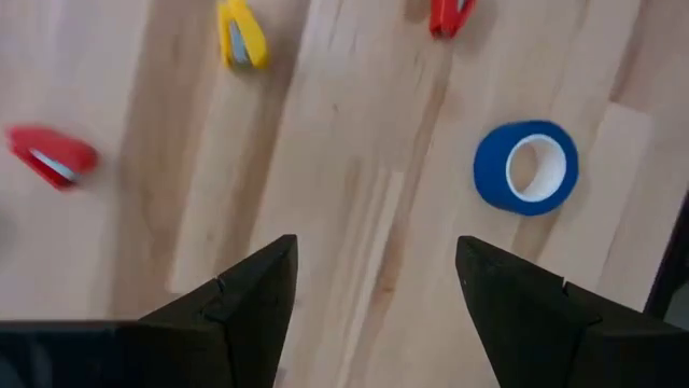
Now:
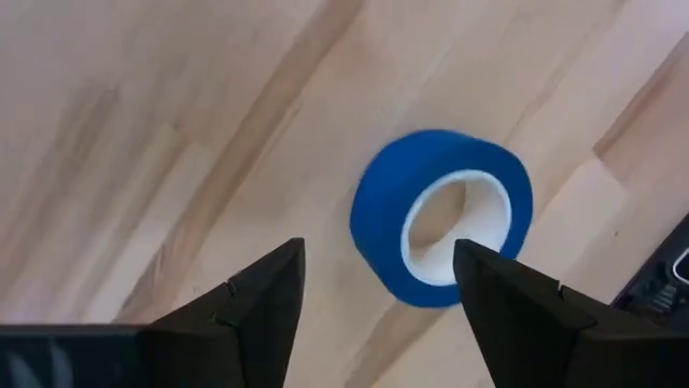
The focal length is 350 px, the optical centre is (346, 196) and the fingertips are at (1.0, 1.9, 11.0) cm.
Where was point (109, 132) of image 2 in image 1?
[361, 178]
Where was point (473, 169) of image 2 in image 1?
[532, 134]
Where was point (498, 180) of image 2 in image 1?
[548, 136]
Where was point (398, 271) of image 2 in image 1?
[512, 198]
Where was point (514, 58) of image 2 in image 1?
[531, 73]
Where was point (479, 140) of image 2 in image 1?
[531, 121]
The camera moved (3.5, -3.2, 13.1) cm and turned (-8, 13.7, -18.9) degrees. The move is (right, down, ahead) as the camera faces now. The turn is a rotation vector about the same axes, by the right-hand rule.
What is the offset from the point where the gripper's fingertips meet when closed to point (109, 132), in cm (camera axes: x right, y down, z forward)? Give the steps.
Match in image 1: (361, 178)
Lens distortion: small
Without the rotation = (361, 178) rotated by (8, -13.7, 18.9) degrees = (291, 120)
Disparity in x = 291 - 109 = 182 px
Pixels from centre = 291 - 346 = -55 px
Depth = (focal length · move right - pixels from centre · move ahead) / disparity = (350 · 3.5 - (-55) · 13.1) / 182 = (1225 - (-720.5)) / 182 = 1945.5 / 182 = 10.7 cm
Right of the camera ≈ -7.4 cm
Down from the camera ≈ -2.0 cm
Offset = (right, down, depth) - fingertips = (-7.4, -2.0, 10.7) - (1.0, 1.9, 11.0) = (-8.4, -3.9, -0.3) cm
Between the fingers? no
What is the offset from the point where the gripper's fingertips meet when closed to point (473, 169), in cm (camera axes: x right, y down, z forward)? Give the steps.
Match in image 1: (532, 134)
Lens distortion: small
Without the rotation = (532, 134) rotated by (8, -13.7, 18.9) degrees = (456, 138)
Disparity in y = 138 - 169 = -31 px
Pixels from centre = 138 - 196 = -58 px
Depth = (focal length · move down - pixels from centre · move ahead) / disparity = (350 · (-3.2) - (-58) · 13.1) / (-31) = (-1120 - (-759.8)) / (-31) = -360.2 / (-31) = 11.6 cm
Right of the camera = (x - centre x) · depth / focal length = (473 - 346) · 11.6 / 350 = 4.2 cm
Down from the camera = (y - centre y) · depth / focal length = (169 - 196) · 11.6 / 350 = -0.9 cm
Offset = (right, down, depth) - fingertips = (4.2, -0.9, 11.6) - (1.0, 1.9, 11.0) = (3.2, -2.8, 0.6) cm
Between the fingers? no
